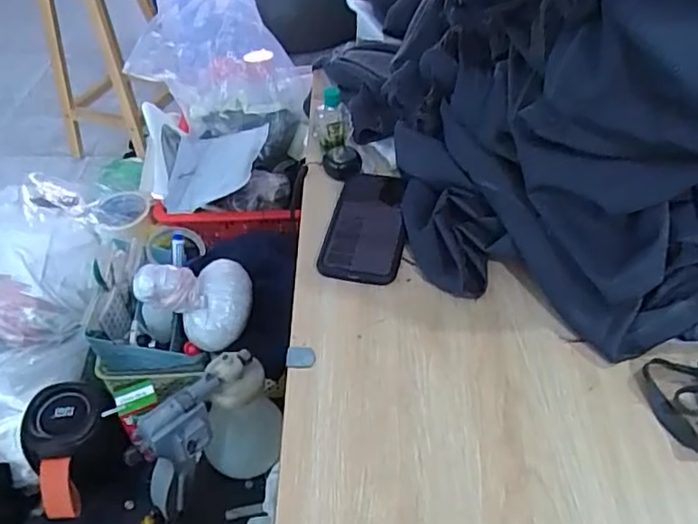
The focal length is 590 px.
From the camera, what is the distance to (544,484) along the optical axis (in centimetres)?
42.8

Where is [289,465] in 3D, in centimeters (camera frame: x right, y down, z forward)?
(-4.4, 15.1, 44.0)

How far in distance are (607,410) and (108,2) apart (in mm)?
2097

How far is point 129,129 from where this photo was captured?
85.59 inches

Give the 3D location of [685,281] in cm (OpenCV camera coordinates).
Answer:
(28.2, 1.6, 50.7)

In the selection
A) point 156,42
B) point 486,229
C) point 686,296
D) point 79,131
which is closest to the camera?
point 686,296

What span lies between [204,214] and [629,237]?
65.1 centimetres

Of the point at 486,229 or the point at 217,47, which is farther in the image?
the point at 217,47

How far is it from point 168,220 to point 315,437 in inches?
24.39

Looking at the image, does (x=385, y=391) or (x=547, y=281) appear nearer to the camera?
(x=385, y=391)

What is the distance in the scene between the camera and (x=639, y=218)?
20.12 inches

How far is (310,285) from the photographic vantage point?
56.4cm

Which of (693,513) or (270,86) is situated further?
(270,86)

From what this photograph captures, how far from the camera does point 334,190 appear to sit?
2.154 feet

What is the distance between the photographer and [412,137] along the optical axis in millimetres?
653

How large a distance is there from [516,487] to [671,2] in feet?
1.203

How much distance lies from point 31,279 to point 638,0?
1171 mm

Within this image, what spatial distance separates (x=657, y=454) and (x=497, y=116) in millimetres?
311

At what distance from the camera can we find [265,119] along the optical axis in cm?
111.8

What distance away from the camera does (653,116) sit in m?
0.474

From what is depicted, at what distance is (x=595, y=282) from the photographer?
526mm

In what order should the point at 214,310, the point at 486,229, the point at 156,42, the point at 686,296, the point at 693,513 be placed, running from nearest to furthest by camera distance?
1. the point at 693,513
2. the point at 686,296
3. the point at 486,229
4. the point at 214,310
5. the point at 156,42

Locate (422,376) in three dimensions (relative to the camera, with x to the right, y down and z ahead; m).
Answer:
(0.060, 0.093, 0.488)
